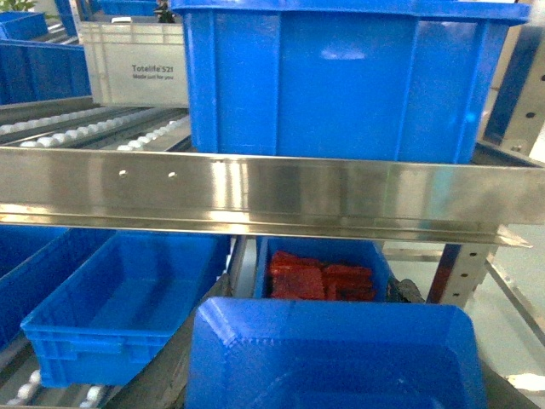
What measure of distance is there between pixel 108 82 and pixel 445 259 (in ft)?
3.276

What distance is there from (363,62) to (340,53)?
0.99 inches

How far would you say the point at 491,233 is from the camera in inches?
16.51

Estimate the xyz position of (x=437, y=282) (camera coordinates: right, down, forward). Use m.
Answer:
(0.321, 0.141, 0.699)

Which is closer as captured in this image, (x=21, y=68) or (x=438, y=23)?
(x=438, y=23)

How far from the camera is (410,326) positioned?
70 mm

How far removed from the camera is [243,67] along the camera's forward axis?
35.2 centimetres

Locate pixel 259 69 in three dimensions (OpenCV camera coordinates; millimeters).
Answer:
(-21, -148, 352)

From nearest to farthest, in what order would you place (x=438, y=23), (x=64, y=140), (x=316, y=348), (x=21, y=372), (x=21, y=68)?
(x=316, y=348), (x=438, y=23), (x=64, y=140), (x=21, y=372), (x=21, y=68)

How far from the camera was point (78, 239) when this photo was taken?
112.3 cm

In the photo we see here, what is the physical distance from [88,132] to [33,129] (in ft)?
0.506

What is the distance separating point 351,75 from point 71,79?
113.5 centimetres

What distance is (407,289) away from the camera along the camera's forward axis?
11.0cm

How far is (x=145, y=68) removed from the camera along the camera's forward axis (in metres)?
0.975

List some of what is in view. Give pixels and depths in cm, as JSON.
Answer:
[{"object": "white crate", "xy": [136, 64], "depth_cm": 97.1}]

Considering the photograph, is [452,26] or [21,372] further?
[21,372]

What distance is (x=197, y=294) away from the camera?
808 mm

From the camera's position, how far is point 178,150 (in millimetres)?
427
